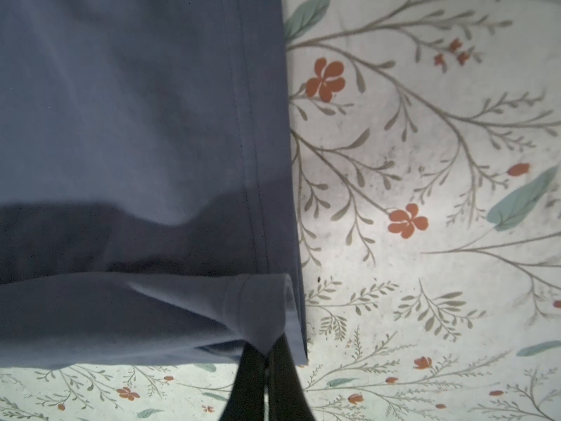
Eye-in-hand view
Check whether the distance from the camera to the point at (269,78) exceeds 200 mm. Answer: No.
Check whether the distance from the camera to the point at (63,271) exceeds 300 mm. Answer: No.
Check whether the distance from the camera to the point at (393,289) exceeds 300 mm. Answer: No.
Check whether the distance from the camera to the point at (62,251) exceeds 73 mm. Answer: Yes.
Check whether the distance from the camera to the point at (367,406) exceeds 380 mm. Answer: No.
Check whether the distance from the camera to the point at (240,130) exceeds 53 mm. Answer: Yes.
